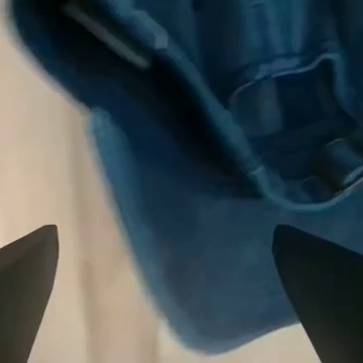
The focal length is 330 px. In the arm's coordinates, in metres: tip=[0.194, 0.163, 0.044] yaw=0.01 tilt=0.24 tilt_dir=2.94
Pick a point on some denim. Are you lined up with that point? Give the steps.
Denim: at (271, 150)
Where the gripper would land: (175, 220)
Error right in the image ≈ 0.036 m
Error up in the image ≈ 0.023 m
Image right, in the arm's axes = (cos(yaw), sin(yaw)) = (cos(0.01), sin(0.01)) = (1.000, 0.010)
Image up, in the arm's axes = (-sin(yaw), cos(yaw)) = (-0.010, 1.000)
Move = error right · image right + error up · image up = 0.036 · (1.000, 0.010) + 0.023 · (-0.010, 1.000) = (0.036, 0.023) m
Goal = tip + move = (0.194, 0.163) + (0.036, 0.023) = (0.230, 0.186) m
Length of the move = √(0.036² + 0.023²) = 0.043 m
Lined up (within 0.02 m)? 0.043 ≥ 0.02, so no
